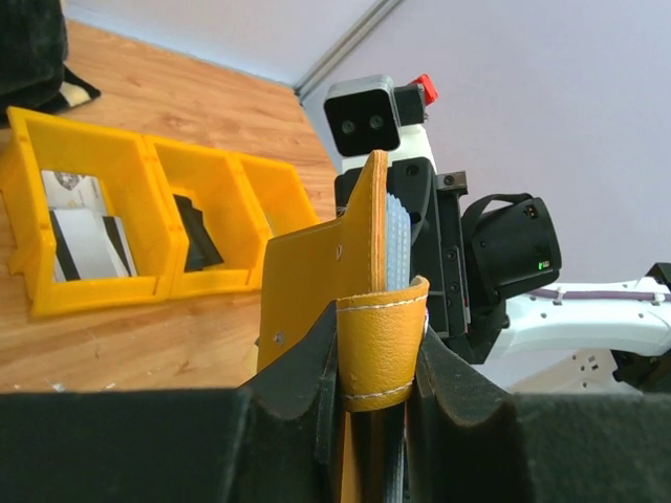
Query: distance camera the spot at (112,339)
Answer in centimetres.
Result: 46.1 cm
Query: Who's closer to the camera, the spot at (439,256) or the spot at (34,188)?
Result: the spot at (439,256)
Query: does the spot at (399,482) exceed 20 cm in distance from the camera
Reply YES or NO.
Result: NO
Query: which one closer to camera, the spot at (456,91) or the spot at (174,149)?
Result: the spot at (174,149)
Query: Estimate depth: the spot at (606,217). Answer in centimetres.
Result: 74.8 cm
